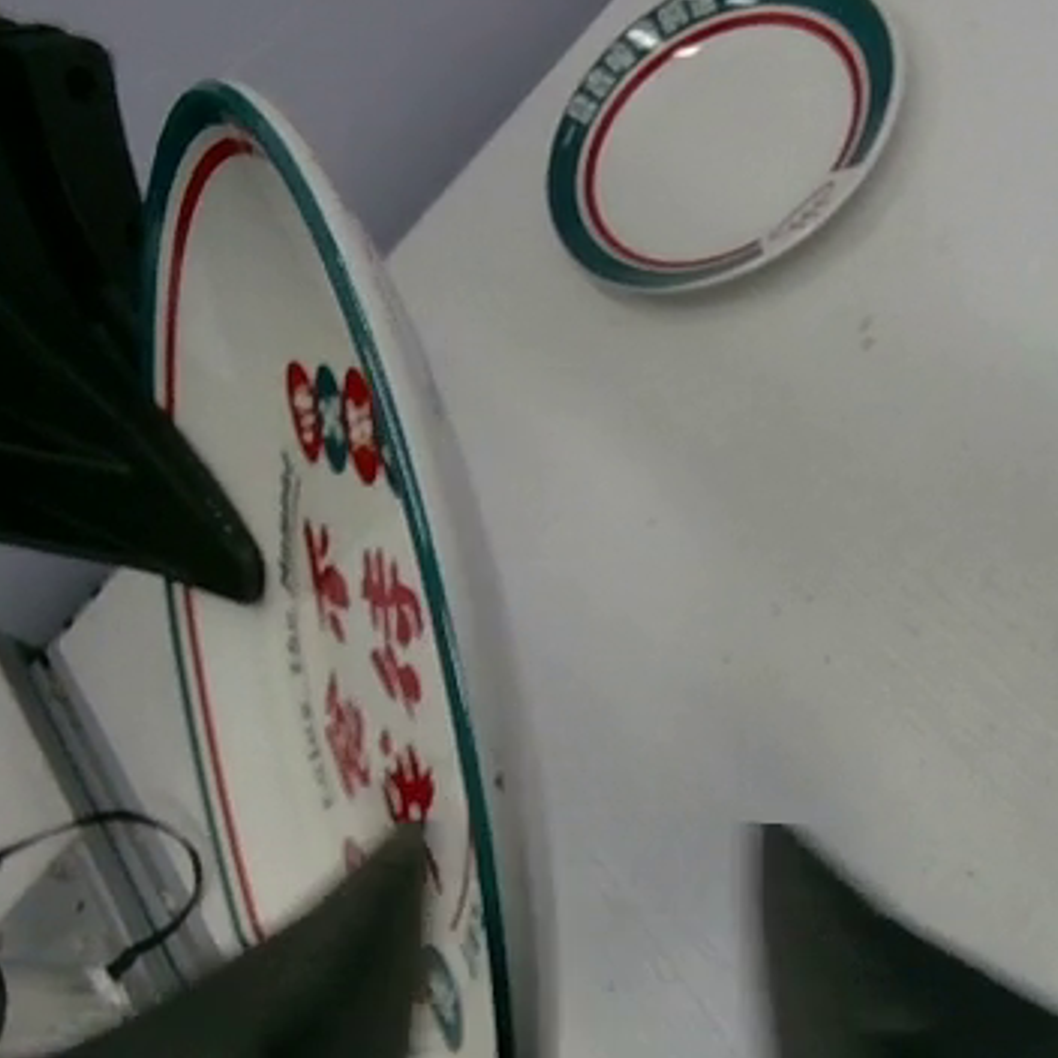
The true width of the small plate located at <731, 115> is 19.5 cm.
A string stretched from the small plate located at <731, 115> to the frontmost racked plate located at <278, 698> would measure 49.0 cm.
